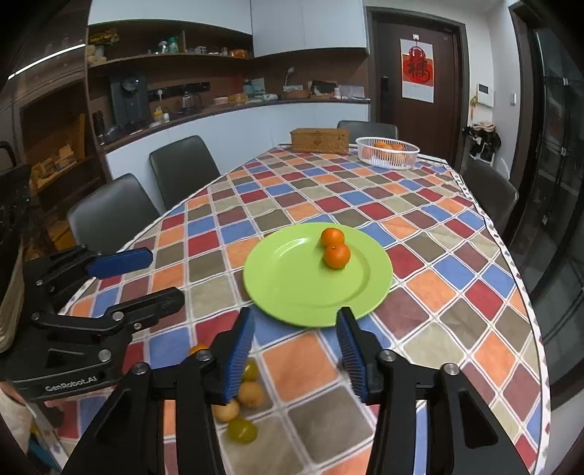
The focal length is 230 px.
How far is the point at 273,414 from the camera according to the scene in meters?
0.184

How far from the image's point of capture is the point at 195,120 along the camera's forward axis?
3.553 feet

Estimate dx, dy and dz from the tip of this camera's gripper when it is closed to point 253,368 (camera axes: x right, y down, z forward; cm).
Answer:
(-4.4, 8.4, 8.0)

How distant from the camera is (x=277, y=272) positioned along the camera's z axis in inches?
13.52

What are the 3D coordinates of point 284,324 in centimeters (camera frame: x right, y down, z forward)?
(-1.3, 9.1, 27.4)

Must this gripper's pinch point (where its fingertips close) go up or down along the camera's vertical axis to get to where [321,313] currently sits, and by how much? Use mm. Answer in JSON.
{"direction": "down", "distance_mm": 39}

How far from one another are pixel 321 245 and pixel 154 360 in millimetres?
318

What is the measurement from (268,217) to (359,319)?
302mm

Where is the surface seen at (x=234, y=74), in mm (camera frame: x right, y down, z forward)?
(-625, -1829, 1727)

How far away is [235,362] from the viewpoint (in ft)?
0.282

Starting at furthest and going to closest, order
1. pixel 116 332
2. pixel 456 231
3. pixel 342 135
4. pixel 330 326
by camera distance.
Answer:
1. pixel 342 135
2. pixel 456 231
3. pixel 330 326
4. pixel 116 332

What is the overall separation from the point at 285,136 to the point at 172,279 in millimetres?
1940

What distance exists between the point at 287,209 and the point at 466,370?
464 millimetres

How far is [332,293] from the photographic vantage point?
11.95 inches

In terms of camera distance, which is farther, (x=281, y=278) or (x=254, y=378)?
(x=281, y=278)

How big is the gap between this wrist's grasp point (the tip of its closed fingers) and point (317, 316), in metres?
0.141

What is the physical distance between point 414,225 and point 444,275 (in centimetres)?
15.3

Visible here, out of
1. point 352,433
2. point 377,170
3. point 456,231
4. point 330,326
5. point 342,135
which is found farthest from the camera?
point 342,135

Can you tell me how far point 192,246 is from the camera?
0.426m

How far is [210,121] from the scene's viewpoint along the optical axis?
119.6cm

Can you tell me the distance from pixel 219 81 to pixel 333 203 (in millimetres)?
2012

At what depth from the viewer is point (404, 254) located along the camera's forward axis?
0.365 m

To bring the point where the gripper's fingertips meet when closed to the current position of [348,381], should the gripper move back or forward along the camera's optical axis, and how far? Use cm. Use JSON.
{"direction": "forward", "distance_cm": 8.0}

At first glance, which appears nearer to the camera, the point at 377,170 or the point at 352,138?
the point at 377,170

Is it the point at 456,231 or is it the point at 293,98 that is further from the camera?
the point at 293,98

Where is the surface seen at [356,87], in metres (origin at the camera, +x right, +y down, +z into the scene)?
(0.553, -1.501, 1.603)

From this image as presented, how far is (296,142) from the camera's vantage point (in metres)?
0.924
